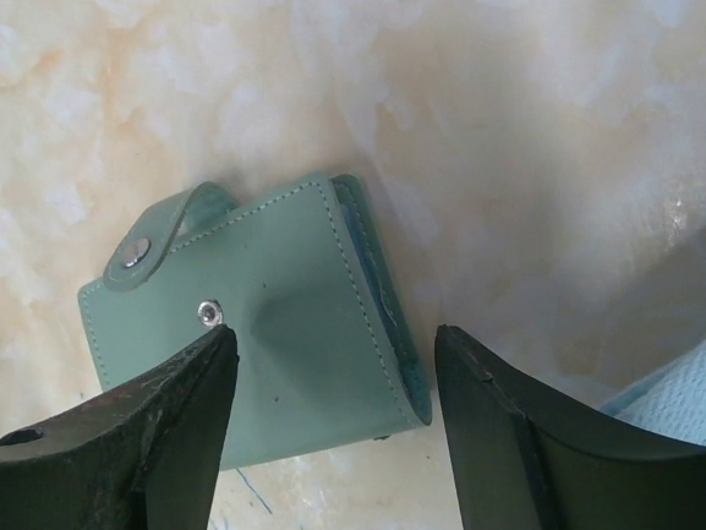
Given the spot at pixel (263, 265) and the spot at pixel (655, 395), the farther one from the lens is the spot at pixel (263, 265).
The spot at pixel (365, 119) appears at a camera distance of 15.4cm.
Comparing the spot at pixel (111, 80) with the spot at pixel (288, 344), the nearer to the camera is the spot at pixel (288, 344).
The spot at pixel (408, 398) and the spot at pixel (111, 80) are 14.6cm apart.
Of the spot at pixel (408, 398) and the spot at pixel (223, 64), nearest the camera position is the spot at pixel (408, 398).
